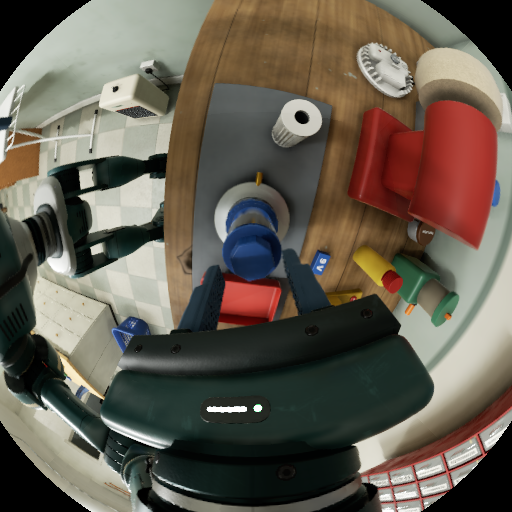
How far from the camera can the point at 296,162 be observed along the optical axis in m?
0.264

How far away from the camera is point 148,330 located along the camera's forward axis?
1.635 metres

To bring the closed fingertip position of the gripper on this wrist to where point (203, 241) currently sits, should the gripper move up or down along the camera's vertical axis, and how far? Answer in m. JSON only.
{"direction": "up", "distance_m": 0.036}

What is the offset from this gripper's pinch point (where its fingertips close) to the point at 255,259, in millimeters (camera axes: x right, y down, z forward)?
(3, -7, 6)

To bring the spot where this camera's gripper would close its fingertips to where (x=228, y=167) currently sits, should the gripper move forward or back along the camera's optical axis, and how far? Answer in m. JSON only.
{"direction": "forward", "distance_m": 0.114}

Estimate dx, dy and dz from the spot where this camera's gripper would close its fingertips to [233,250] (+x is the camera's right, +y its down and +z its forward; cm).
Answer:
(-1.7, -1.5, 1.1)

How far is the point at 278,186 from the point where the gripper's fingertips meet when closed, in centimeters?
18.2

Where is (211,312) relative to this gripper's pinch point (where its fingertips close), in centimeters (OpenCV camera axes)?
(-2.5, 2.6, -4.4)

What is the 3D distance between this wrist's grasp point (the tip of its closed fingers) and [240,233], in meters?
0.035

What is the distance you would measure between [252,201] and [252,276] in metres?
0.123

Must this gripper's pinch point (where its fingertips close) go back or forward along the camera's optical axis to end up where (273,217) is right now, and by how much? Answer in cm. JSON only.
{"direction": "forward", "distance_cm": 10.1}

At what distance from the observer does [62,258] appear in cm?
31.3

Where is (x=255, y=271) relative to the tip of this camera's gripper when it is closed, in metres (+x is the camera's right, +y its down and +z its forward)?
(0.002, 0.004, 0.011)

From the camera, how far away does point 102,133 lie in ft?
2.744

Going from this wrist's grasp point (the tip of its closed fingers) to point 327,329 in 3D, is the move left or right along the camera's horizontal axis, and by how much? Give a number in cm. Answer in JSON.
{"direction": "right", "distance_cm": 2.6}

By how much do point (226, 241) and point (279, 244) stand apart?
0.164 feet

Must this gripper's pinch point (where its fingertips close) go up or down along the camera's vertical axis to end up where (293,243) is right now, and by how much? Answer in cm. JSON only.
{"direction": "up", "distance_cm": 3.2}

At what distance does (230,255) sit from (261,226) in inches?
1.51

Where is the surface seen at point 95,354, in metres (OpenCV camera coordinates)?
(-1.601, 0.983, 1.137)

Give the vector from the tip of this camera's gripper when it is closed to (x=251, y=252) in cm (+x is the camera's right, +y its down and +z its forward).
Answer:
(-0.1, -1.3, 0.3)
